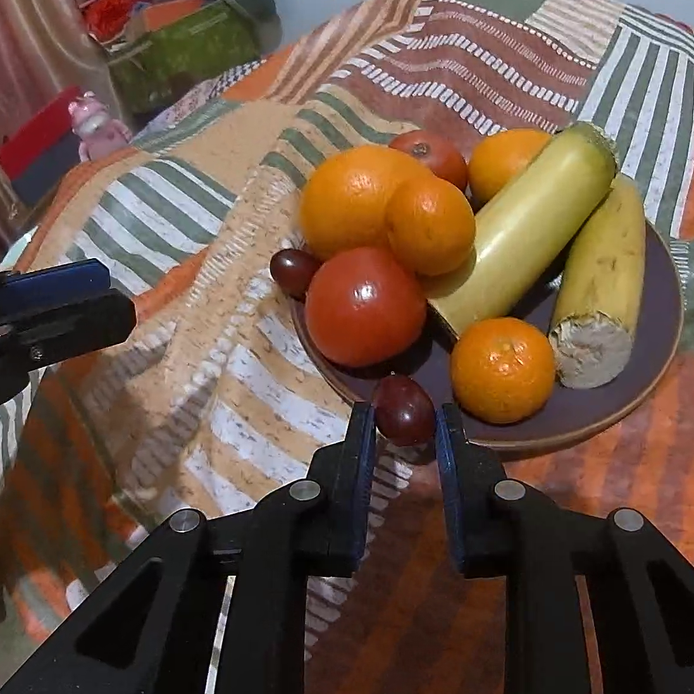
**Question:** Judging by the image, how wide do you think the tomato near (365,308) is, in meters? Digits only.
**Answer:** 0.045

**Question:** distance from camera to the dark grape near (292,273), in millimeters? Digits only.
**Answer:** 166

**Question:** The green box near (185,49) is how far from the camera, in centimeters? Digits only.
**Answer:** 91.6

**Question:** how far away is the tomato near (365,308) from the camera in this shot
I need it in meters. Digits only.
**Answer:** 0.132

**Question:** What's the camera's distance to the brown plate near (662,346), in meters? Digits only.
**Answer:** 0.134

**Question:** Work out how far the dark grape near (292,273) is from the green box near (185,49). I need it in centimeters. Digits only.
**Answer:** 133.9

